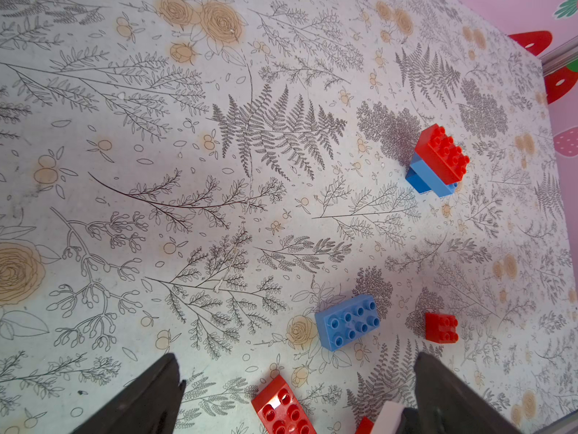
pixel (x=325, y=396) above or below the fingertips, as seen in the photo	below
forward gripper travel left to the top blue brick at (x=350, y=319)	111mm
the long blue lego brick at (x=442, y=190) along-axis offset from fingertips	235mm
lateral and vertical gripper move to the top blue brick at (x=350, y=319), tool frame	right 48mm, then down 98mm
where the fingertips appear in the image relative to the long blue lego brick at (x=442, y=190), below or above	below
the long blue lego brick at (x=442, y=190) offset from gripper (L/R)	right 182mm
